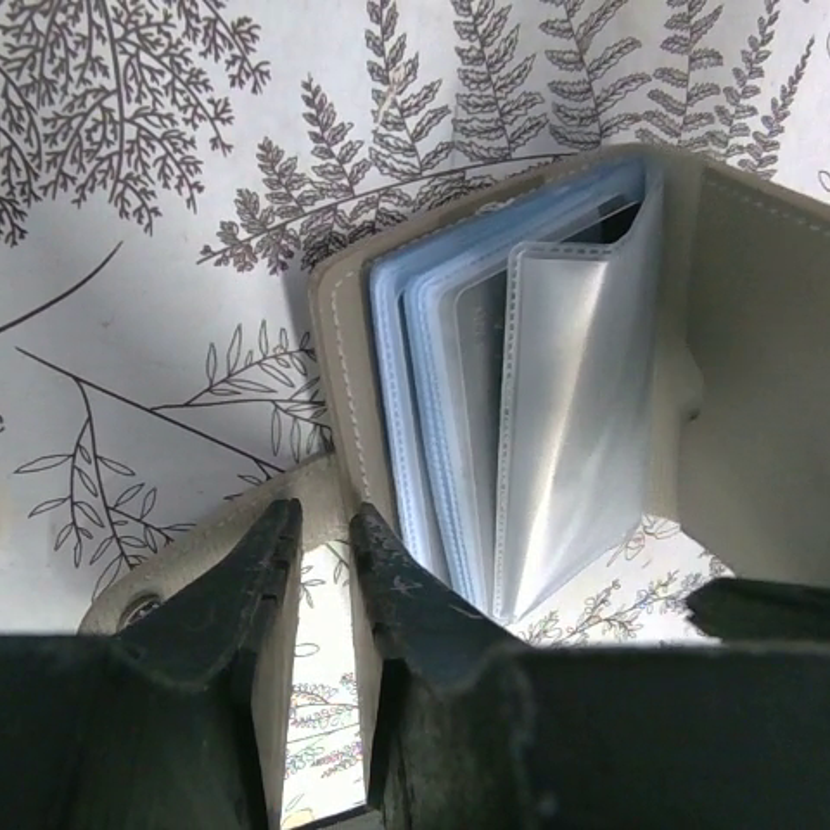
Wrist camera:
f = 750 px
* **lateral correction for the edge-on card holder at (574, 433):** Right
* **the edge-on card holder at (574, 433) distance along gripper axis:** 2 cm
